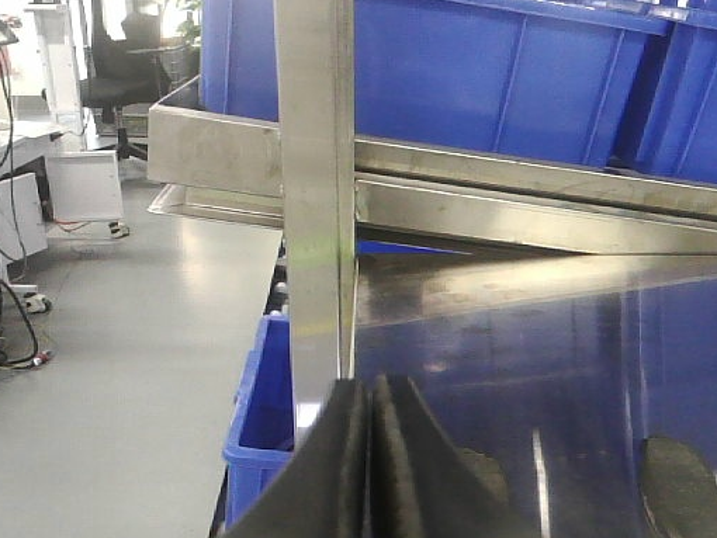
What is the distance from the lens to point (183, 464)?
5.244ft

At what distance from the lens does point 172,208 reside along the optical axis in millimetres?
683

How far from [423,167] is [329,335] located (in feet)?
0.603

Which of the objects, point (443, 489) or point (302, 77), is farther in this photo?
point (302, 77)

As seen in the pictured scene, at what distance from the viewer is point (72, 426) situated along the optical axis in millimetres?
1710

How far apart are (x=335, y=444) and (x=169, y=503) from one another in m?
1.519

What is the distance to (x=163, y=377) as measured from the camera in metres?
1.920

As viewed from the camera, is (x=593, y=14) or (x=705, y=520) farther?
(x=593, y=14)

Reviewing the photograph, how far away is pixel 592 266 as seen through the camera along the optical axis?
62.7cm

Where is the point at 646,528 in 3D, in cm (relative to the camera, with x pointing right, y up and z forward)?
(13.5, -12.2, 33.1)

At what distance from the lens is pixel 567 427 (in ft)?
1.318

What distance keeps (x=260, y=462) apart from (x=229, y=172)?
1.166ft

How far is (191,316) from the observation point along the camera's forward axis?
2.231 m

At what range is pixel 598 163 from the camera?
2.463 ft

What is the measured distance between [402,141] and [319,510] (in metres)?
0.685

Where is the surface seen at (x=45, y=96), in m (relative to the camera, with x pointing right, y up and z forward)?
(-1.134, 0.629, 2.544)

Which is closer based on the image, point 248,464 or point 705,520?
point 705,520

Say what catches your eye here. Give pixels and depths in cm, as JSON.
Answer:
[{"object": "steel upright post", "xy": [315, 155], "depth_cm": 60.0}, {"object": "shiny steel tabletop", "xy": [568, 353], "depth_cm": 47.9}]
